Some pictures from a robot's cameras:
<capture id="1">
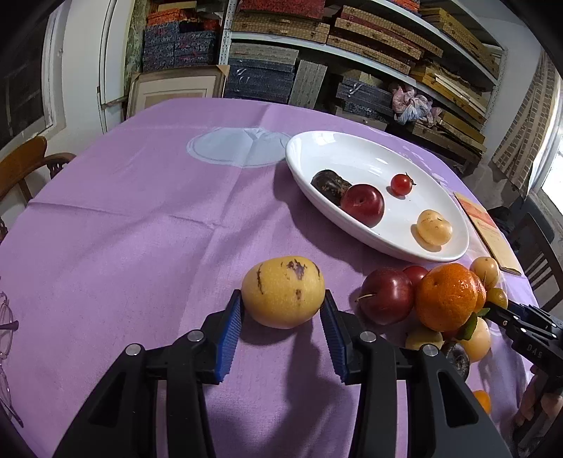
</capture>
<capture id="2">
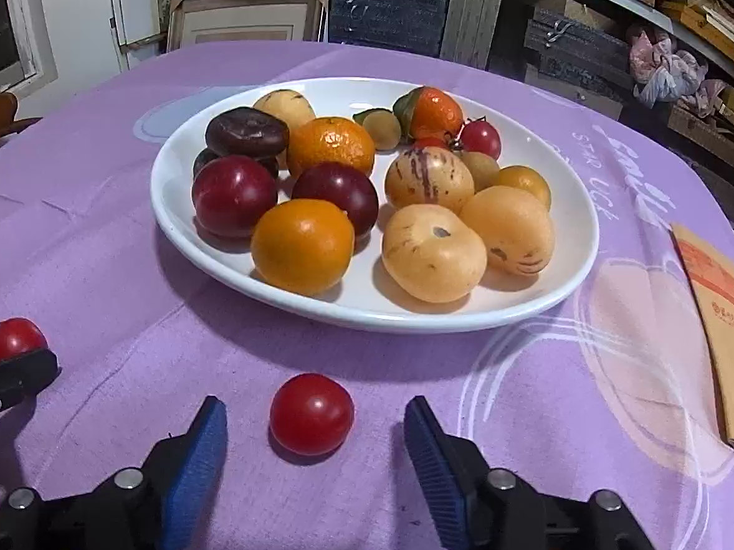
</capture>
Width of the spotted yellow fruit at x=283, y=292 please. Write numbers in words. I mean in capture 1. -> Four centimetres.
